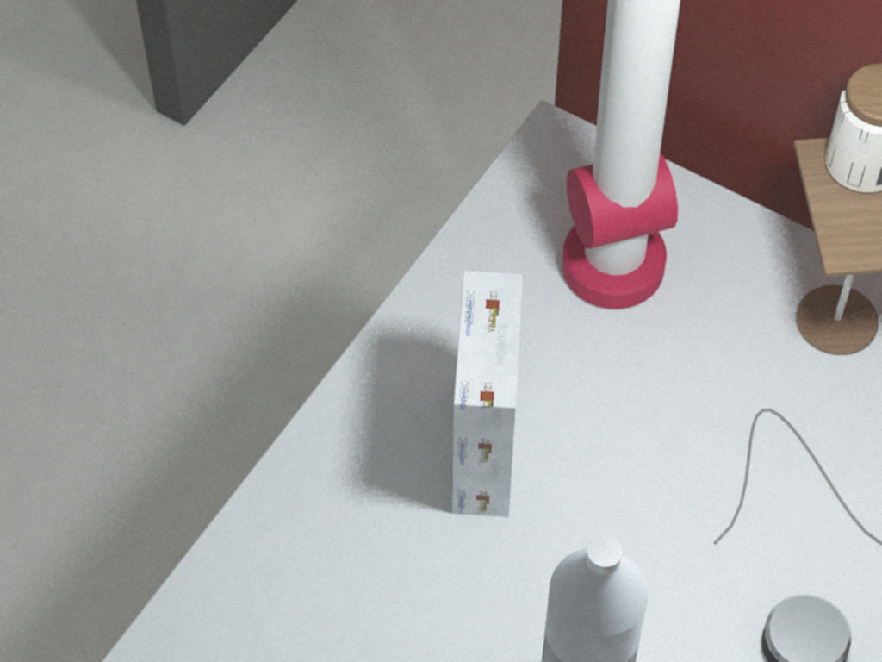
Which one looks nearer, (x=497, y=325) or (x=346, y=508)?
(x=497, y=325)

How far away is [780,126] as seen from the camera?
2.284 metres

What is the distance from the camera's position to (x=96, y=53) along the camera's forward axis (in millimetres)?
3292

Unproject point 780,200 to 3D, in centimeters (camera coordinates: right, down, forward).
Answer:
(40.0, -15.4, 238.3)

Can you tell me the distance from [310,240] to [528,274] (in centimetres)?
87.9

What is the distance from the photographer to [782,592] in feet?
6.725

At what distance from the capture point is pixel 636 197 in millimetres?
2108

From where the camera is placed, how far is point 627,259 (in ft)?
7.213

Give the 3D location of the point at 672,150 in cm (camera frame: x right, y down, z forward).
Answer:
(27.7, -21.6, 242.8)

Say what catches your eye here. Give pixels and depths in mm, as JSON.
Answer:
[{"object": "bottle", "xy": [595, 606], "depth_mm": 1755}, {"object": "can", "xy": [806, 631], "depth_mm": 1988}]

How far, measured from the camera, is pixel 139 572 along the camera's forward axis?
109.46 inches

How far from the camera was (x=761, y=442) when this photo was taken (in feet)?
7.039

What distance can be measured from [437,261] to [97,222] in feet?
3.237

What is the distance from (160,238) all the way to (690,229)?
1064mm

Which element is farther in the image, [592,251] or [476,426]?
[592,251]

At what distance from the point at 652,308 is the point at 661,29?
426mm

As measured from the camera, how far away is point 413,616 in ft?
6.676

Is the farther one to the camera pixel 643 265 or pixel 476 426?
pixel 643 265
